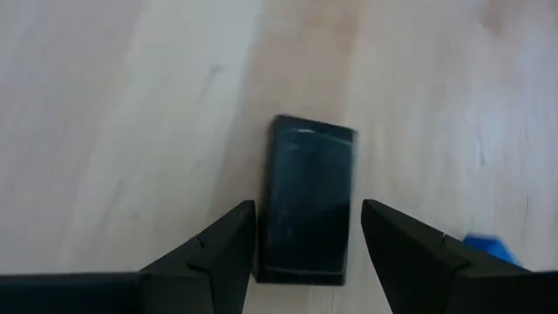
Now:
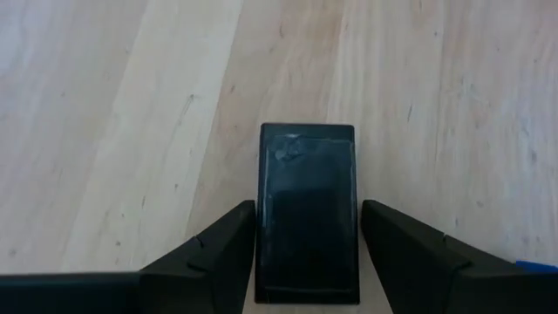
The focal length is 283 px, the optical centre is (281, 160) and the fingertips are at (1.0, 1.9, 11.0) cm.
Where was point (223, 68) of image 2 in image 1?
[249, 46]
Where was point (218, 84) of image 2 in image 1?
[243, 61]
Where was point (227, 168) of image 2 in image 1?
[253, 147]
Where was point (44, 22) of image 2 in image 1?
out of view
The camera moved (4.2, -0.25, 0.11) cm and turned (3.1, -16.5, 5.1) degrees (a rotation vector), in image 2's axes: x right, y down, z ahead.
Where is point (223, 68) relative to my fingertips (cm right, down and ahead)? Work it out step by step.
Same point in image 1: (249, 46)
Lens distortion: small
Without the rotation = (249, 46) rotated by (-3.1, 16.5, -5.1) degrees = (322, 63)
Disparity in x = 322 - 223 = 99 px
Pixels from centre = 322 - 281 = 41 px
Depth = (focal length · move right - pixels from centre · move ahead) / disparity = (283 · 4.2 - 41 · 0.11) / 99 = (1188.6 - 4.51) / 99 = 1184.09 / 99 = 12.0 cm
Right of the camera = (x - centre x) · depth / focal length = (223 - 281) · 12.0 / 283 = -2.5 cm
Down from the camera = (y - centre y) · depth / focal length = (68 - 160) · 12.0 / 283 = -3.9 cm
Offset = (right, down, depth) - fingertips = (-2.5, -3.9, 12.0) - (1.0, 1.9, 11.0) = (-3.5, -5.8, 1.0) cm
Between the fingers? no
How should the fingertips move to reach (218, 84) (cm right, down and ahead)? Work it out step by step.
Same point in image 1: (243, 61)
Lens distortion: small
Without the rotation = (243, 61) rotated by (-3.1, 16.5, -5.1) degrees = (317, 78)
Disparity in x = 317 - 218 = 99 px
Pixels from centre = 317 - 281 = 36 px
Depth = (focal length · move right - pixels from centre · move ahead) / disparity = (283 · 4.2 - 36 · 0.11) / 99 = (1188.6 - 3.96) / 99 = 1184.64 / 99 = 12.0 cm
Right of the camera = (x - centre x) · depth / focal length = (218 - 281) · 12.0 / 283 = -2.7 cm
Down from the camera = (y - centre y) · depth / focal length = (84 - 160) · 12.0 / 283 = -3.2 cm
Offset = (right, down, depth) - fingertips = (-2.7, -3.2, 12.0) - (1.0, 1.9, 11.0) = (-3.7, -5.1, 1.0) cm
Between the fingers? no
